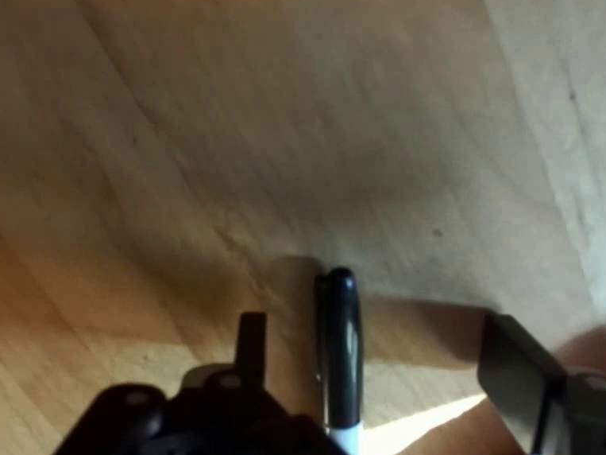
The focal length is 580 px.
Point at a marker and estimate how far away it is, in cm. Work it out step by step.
Position in the image: (342, 353)
Edge pixels: (318, 366), (363, 364)
Span in pixels = √((363 − 318)² + (366 − 364)²) = 45 px
True span ≈ 1.3 cm
Distance = focal length × true span / span in pixels = 580 × 1.3 / 45 = 16.8 cm
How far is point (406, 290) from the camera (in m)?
0.165
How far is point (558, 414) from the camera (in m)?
0.114
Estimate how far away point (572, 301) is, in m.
0.160
